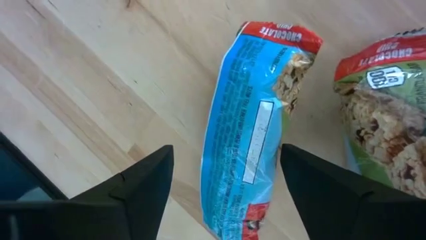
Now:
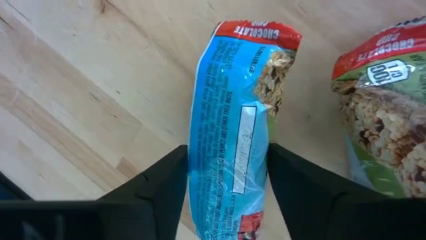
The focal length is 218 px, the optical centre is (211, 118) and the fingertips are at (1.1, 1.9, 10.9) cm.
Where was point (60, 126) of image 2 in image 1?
[78, 110]
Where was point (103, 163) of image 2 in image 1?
[115, 147]
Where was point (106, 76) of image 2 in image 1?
[126, 66]
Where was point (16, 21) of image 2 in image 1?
[47, 10]
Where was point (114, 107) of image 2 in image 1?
[131, 96]
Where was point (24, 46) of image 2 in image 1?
[53, 34]
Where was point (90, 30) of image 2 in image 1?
[115, 22]
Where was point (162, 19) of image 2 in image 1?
[182, 17]
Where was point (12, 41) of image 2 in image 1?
[42, 28]
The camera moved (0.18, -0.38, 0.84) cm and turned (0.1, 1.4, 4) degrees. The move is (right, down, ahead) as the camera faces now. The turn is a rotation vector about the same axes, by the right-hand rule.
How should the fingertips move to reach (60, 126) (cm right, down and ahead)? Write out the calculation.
Same point in image 1: (78, 110)
Lens distortion: small, but there's too little parallax to triangulate reliably
Estimated depth ≈ 14.3 cm
Right of the camera = (x - centre x) · depth / focal length = (60 - 211) · 14.3 / 218 = -9.9 cm
Down from the camera = (y - centre y) · depth / focal length = (126 - 118) · 14.3 / 218 = 0.5 cm
Offset = (right, down, depth) - fingertips = (-9.9, 0.5, 14.3) - (1.1, 1.9, 10.9) = (-11.0, -1.4, 3.4) cm
Between the fingers? no
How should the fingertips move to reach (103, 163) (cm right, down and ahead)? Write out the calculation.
Same point in image 1: (115, 147)
Lens distortion: small
With the camera's turn undone = (115, 147) rotated by (-0.1, -1.4, -4) degrees = (111, 155)
Shift in x = 111 - 103 = 8 px, too small to triangulate
Estimated depth ≈ 14.3 cm
Right of the camera = (x - centre x) · depth / focal length = (103 - 211) · 14.3 / 218 = -7.1 cm
Down from the camera = (y - centre y) · depth / focal length = (163 - 118) · 14.3 / 218 = 3.0 cm
Offset = (right, down, depth) - fingertips = (-7.1, 3.0, 14.3) - (1.1, 1.9, 10.9) = (-8.2, 1.1, 3.4) cm
Between the fingers? no
